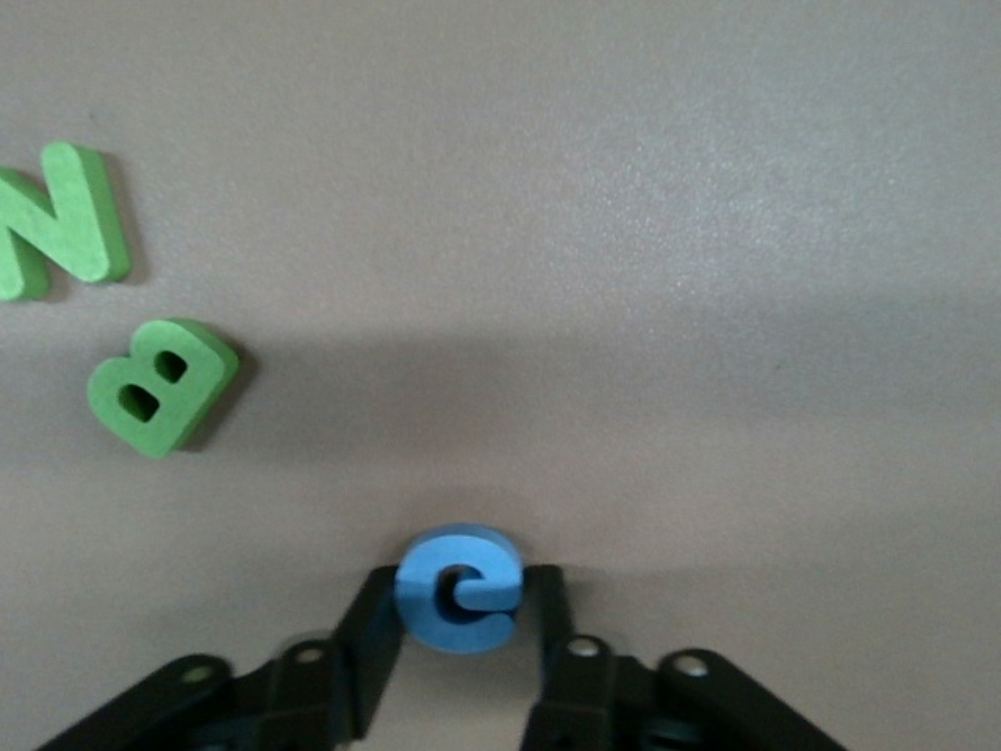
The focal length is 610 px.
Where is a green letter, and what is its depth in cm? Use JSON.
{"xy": [150, 398], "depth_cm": 14.8}
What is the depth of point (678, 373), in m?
0.149
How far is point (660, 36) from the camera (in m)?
0.139
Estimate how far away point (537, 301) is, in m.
0.147
